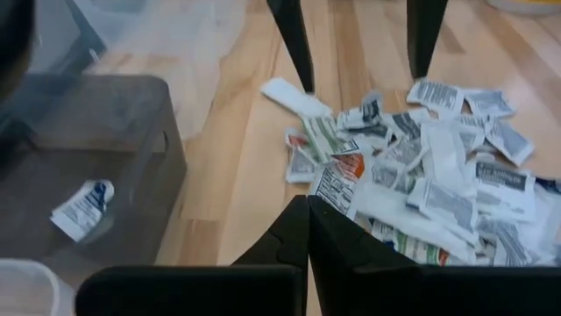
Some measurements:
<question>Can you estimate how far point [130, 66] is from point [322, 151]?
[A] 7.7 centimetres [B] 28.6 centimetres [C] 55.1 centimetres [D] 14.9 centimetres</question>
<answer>B</answer>
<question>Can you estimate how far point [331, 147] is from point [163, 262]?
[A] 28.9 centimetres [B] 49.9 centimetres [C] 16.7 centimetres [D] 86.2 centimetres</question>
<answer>C</answer>
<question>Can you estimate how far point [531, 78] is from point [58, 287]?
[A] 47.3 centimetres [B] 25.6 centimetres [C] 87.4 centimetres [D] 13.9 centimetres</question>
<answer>A</answer>
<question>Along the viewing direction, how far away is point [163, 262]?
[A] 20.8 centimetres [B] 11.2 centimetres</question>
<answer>A</answer>
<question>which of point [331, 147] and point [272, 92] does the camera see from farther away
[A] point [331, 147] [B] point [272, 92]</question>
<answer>B</answer>
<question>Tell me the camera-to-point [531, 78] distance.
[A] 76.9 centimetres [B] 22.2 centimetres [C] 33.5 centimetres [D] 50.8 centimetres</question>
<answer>C</answer>
